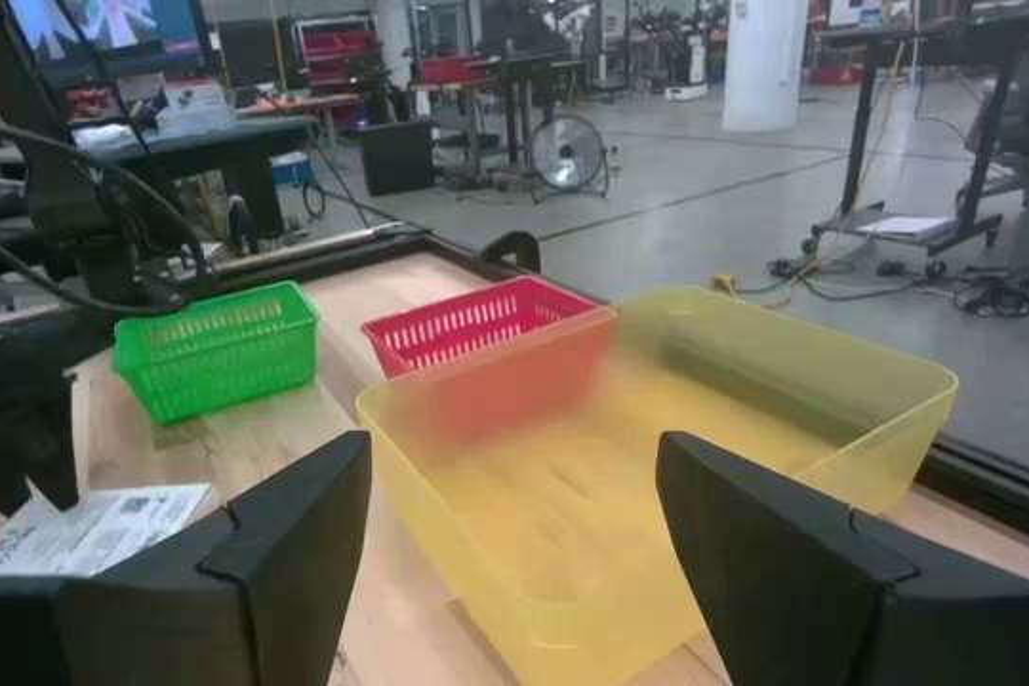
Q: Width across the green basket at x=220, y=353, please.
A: The estimated width of the green basket at x=220, y=353 is 0.141 m.
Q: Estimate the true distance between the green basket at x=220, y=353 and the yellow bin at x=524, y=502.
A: The Euclidean distance from the green basket at x=220, y=353 to the yellow bin at x=524, y=502 measures 0.259 m.
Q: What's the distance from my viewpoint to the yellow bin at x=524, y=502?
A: The distance from the camera to the yellow bin at x=524, y=502 is 0.347 m.
